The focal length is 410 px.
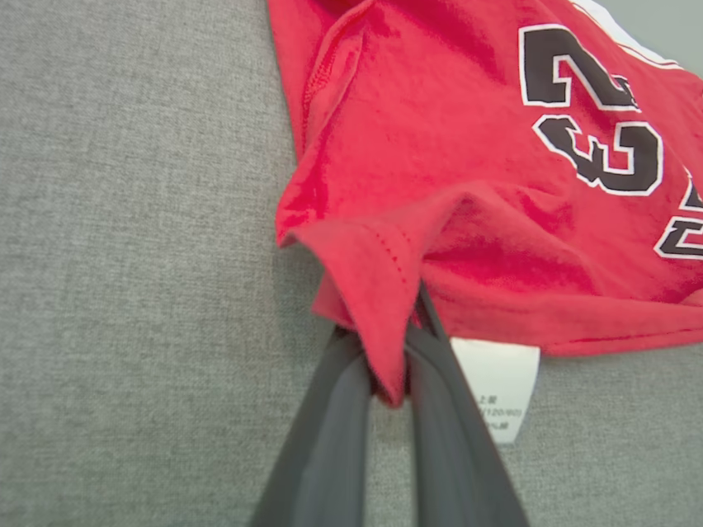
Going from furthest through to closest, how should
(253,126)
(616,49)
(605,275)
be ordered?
(616,49)
(605,275)
(253,126)

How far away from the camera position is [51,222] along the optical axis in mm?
119

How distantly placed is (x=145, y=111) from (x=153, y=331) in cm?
7.9

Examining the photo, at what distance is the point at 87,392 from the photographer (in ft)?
0.35

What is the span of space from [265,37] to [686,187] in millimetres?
242

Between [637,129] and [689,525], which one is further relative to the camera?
[637,129]

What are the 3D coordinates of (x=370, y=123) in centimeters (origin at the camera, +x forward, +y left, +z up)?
(17.8, -0.8, 6.3)

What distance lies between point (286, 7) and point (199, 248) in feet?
0.41

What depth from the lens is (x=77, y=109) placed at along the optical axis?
0.442 ft

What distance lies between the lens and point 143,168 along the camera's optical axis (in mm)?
134

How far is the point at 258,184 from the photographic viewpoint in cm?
14.6

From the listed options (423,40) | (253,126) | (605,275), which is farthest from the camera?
(423,40)

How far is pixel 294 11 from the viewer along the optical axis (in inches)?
7.17

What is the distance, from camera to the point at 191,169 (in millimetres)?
139

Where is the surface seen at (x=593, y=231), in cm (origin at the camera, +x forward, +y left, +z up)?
(19.8, -12.4, 1.7)

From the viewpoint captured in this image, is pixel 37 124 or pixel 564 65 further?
pixel 564 65

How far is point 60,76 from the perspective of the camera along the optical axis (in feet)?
0.45

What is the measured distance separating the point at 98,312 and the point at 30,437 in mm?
34

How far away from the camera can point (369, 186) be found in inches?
6.45

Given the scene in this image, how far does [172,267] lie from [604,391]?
0.583 ft

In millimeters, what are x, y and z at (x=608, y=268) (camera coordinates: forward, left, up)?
(190, -126, -2)

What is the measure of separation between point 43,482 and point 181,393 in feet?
0.12

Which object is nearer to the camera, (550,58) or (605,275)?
(605,275)
